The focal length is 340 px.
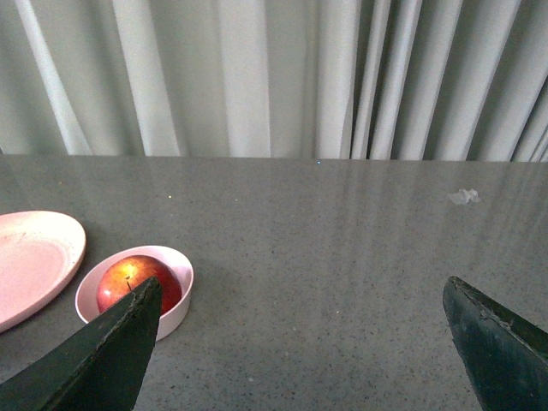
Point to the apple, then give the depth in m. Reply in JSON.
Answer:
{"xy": [128, 279], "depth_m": 0.319}

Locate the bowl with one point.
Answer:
[186, 291]

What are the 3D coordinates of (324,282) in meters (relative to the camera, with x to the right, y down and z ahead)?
(0.062, 0.089, 0.415)

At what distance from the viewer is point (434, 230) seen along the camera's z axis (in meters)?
0.504

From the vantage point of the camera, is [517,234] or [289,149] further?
[289,149]

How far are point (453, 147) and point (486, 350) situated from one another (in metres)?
0.696

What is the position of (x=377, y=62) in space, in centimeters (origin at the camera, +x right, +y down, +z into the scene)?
(17.8, -25.5, 58.6)

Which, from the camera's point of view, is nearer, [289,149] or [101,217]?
[101,217]

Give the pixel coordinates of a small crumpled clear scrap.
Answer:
(463, 196)

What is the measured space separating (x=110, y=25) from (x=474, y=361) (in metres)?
0.727

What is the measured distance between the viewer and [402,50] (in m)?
0.569

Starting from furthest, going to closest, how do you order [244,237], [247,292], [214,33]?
[214,33], [244,237], [247,292]

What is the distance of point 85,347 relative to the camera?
0.230ft

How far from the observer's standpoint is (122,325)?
77 millimetres

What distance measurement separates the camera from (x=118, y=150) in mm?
754

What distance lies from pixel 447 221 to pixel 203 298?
1.256 ft

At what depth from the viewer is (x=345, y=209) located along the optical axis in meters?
0.555

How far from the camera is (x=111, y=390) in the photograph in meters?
0.075

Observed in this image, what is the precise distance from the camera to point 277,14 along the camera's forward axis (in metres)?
0.567

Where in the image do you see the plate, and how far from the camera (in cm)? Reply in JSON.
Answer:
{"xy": [34, 257], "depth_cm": 45.6}

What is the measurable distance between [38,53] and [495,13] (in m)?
0.787
